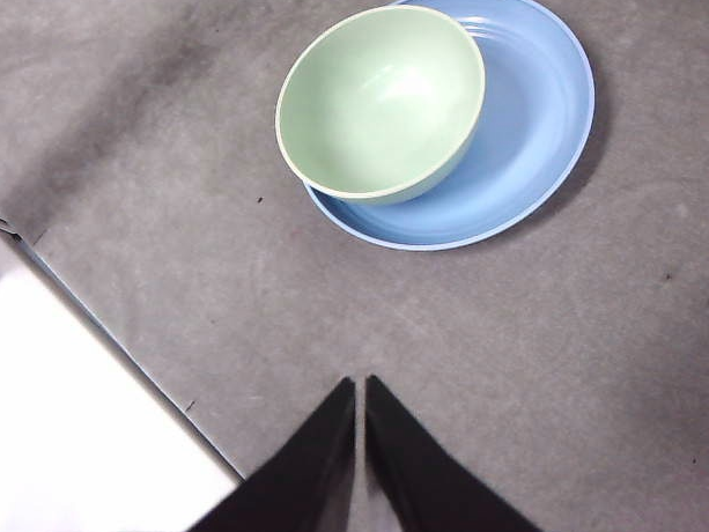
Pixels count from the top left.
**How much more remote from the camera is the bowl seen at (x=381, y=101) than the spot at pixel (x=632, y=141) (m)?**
~0.053 m

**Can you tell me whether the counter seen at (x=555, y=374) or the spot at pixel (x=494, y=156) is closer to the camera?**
The counter seen at (x=555, y=374)

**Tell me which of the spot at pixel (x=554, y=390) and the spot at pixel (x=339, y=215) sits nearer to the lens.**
The spot at pixel (x=554, y=390)

